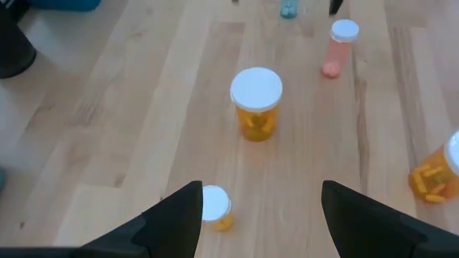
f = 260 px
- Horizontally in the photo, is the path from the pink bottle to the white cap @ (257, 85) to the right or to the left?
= left
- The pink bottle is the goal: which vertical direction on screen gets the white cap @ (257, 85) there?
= up
